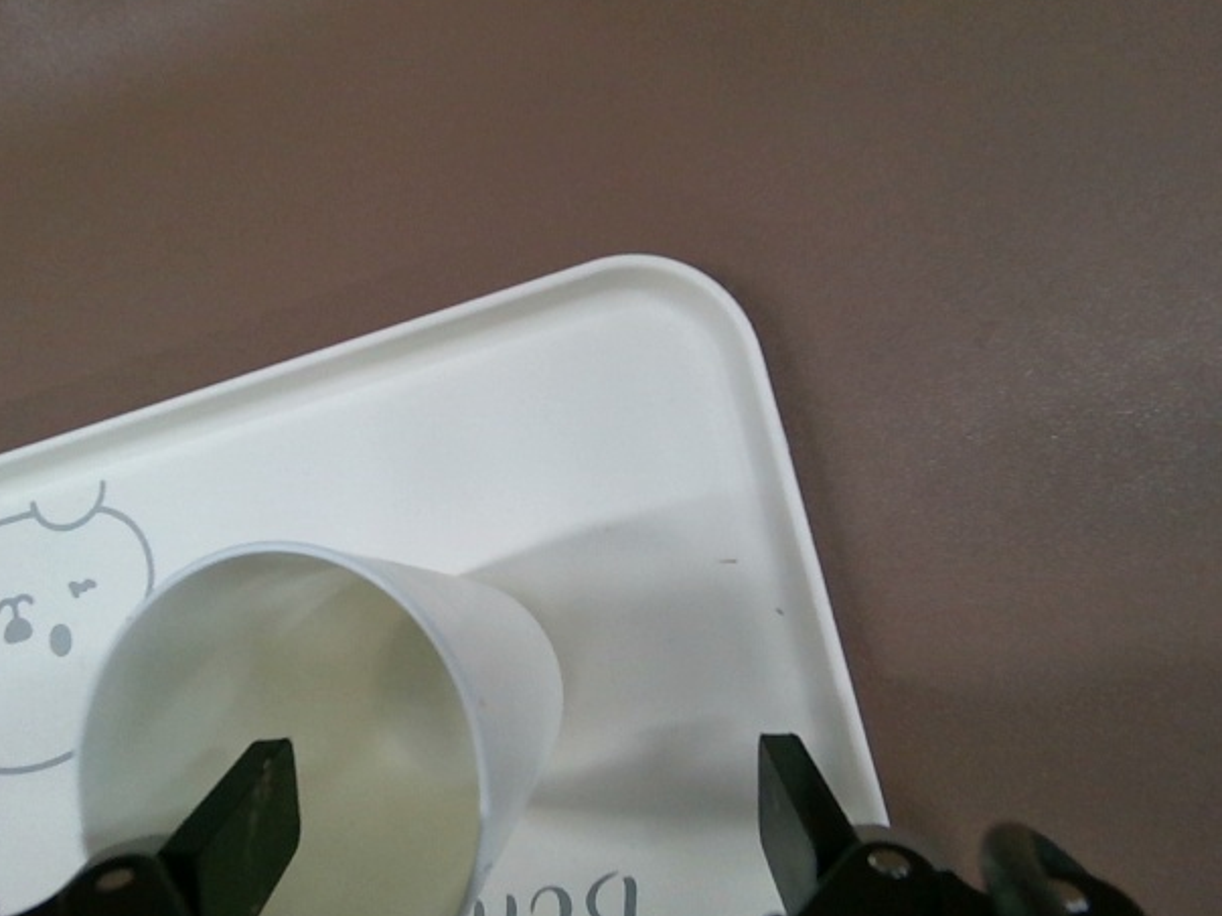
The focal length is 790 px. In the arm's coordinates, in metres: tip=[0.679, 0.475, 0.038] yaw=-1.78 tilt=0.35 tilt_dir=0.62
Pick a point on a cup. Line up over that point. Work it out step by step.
Cup: pixel (408, 681)
Where the gripper would land: (526, 748)
Offset right in the picture ≈ -0.041 m
Offset up in the picture ≈ 0.008 m
Picture right, in the arm's axes = (cos(yaw), sin(yaw)) = (cos(-1.78), sin(-1.78)) = (-0.208, -0.978)
Picture up, in the arm's axes = (-sin(yaw), cos(yaw)) = (0.978, -0.208)
Move = offset right · picture right + offset up · picture up = -0.041 · (-0.208, -0.978) + 0.008 · (0.978, -0.208) = (0.016, 0.038) m
Goal = tip + move = (0.679, 0.475) + (0.016, 0.038) = (0.695, 0.513) m
Distance to move = √(0.016² + 0.038²) = 0.041 m
Lined up to begin with (within 0.02 m)? 0.041 ≥ 0.02, so no
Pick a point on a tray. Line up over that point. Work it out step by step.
Tray: pixel (562, 438)
Where the gripper would land: (526, 748)
Offset right in the picture ≈ -0.002 m
Offset up in the picture ≈ 0.070 m
Picture right, in the arm's axes = (cos(yaw), sin(yaw)) = (cos(-1.78), sin(-1.78)) = (-0.208, -0.978)
Picture up, in the arm's axes = (-sin(yaw), cos(yaw)) = (0.978, -0.208)
Move = offset right · picture right + offset up · picture up = -0.002 · (-0.208, -0.978) + 0.070 · (0.978, -0.208) = (0.069, -0.013) m
Goal = tip + move = (0.679, 0.475) + (0.069, -0.013) = (0.748, 0.462) m
Distance to move = √(0.069² + (-0.013)²) = 0.070 m
Lined up to begin with (within 0.02 m)? 0.070 ≥ 0.02, so no
